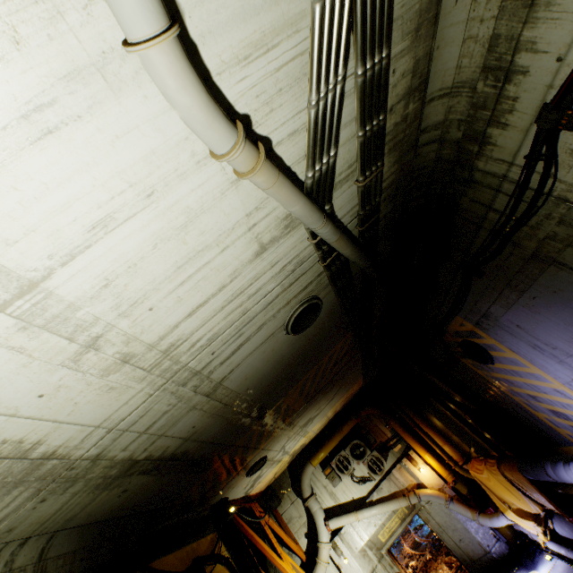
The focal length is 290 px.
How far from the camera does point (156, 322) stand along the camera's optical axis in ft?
9.57

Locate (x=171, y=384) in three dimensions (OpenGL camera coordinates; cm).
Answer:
(-149, -127, -370)

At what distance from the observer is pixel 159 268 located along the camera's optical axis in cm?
257

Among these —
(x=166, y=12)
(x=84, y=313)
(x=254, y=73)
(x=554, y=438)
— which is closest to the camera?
(x=166, y=12)

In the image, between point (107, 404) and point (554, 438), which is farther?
point (554, 438)

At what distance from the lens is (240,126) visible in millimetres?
2051

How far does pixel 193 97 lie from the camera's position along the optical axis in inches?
67.1

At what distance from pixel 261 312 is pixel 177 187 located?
225cm

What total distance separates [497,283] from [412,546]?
2032 centimetres

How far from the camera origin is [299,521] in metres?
12.1

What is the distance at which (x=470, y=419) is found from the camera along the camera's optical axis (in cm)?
1046

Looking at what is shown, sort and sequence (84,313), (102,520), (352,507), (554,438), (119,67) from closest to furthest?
1. (119,67)
2. (84,313)
3. (102,520)
4. (554,438)
5. (352,507)

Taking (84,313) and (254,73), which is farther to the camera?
(84,313)

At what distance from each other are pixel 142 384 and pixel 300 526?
12.7m

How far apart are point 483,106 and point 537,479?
8.54m

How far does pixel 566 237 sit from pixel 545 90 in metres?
1.96

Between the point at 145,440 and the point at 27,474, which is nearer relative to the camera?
the point at 27,474

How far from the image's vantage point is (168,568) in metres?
5.54

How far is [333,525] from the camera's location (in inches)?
448

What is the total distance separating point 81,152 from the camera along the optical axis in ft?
5.69

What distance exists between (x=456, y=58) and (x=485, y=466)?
37.2 feet

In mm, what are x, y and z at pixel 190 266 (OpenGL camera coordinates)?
(-934, 196, -2781)

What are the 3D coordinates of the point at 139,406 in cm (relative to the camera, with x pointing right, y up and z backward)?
(-181, -147, -352)
